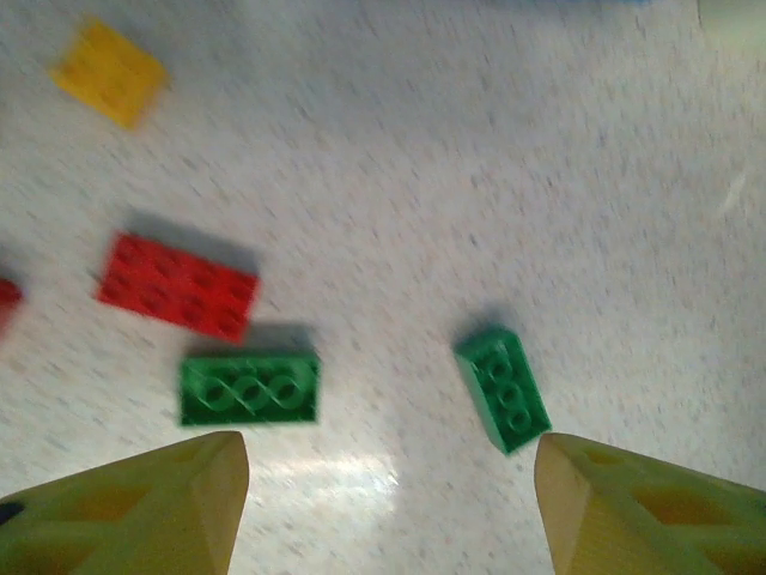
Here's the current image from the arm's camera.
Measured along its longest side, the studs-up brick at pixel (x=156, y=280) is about 6.1 centimeters.
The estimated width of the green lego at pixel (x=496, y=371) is 3.5 centimeters.
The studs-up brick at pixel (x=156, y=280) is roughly 3.1 centimeters across.
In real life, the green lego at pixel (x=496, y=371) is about 6.7 centimeters long.
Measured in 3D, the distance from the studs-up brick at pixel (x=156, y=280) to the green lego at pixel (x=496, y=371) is 17.5 centimeters.
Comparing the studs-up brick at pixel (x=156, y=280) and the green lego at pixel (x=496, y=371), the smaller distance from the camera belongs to the studs-up brick.
